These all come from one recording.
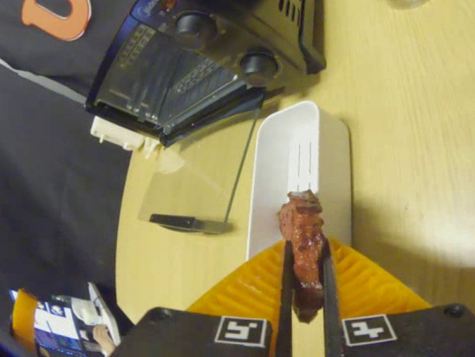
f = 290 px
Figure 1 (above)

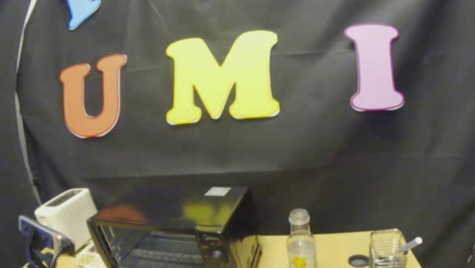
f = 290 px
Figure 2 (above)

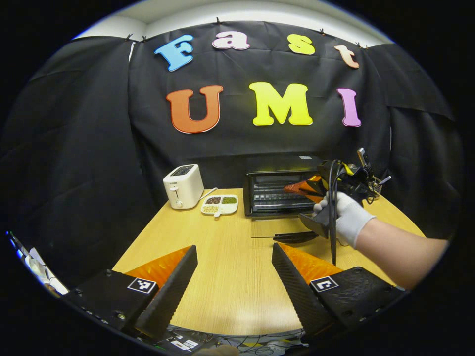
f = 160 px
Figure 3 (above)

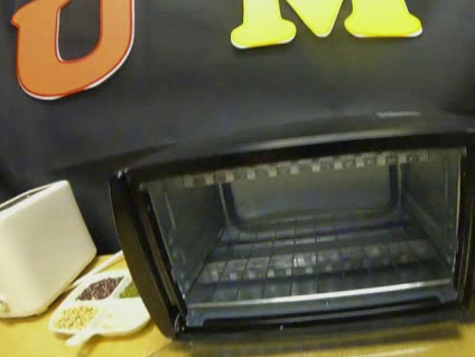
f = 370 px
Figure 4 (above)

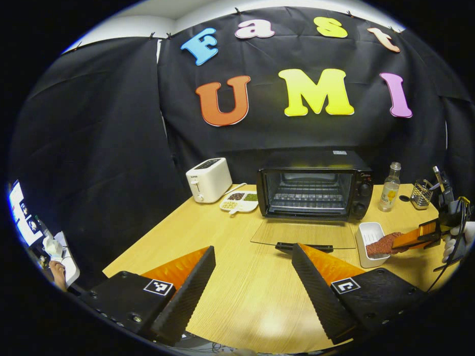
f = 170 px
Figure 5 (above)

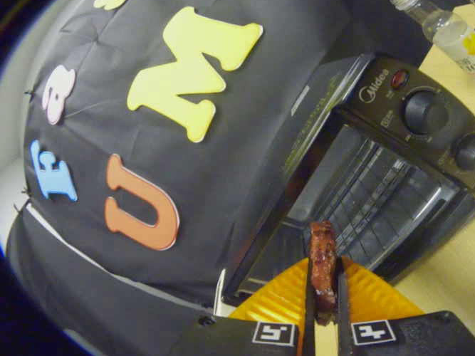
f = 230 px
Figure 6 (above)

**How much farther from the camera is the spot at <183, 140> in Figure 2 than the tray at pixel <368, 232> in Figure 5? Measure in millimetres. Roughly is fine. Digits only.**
584

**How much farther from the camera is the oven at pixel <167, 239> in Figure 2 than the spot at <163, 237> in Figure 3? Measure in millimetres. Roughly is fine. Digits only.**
194

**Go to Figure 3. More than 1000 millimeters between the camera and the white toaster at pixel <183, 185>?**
no

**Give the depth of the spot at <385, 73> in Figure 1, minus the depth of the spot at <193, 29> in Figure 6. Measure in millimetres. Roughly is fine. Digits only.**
-296

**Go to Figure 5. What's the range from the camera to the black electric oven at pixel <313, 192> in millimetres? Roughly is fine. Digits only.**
520

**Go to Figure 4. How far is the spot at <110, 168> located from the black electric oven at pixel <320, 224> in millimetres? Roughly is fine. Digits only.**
376

